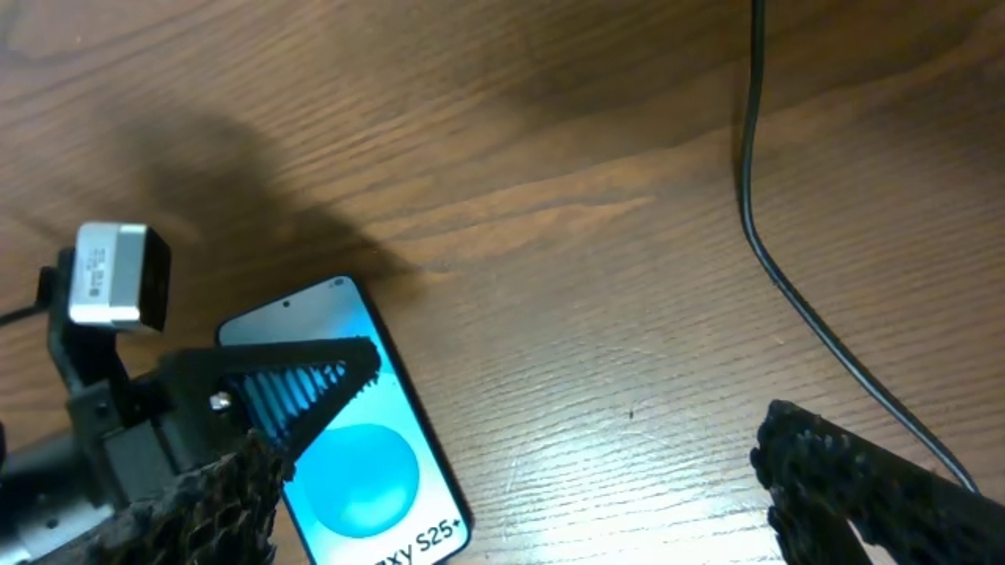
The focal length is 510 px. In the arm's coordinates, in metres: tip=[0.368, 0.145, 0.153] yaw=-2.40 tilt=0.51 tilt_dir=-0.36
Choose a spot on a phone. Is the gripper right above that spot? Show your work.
Phone: at (371, 493)
Going straight down, the gripper lands at: (580, 360)
Error right in the picture ≈ -0.100 m
Error up in the picture ≈ -0.068 m
Picture right, in the arm's axes = (cos(yaw), sin(yaw)) = (cos(-2.40), sin(-2.40)) = (-0.737, -0.675)
Picture up, in the arm's axes = (-sin(yaw), cos(yaw)) = (0.675, -0.737)
Move = error right × picture right + error up × picture up = -0.100 × (-0.737, -0.675) + (-0.068) × (0.675, -0.737) = (0.028, 0.118) m
New position = tip + move = (0.368, 0.145) + (0.028, 0.118) = (0.396, 0.263) m
Distance to move = √(0.028² + 0.118²) = 0.121 m
Lined up (within 0.02 m)? 0.121 ≥ 0.02, so no
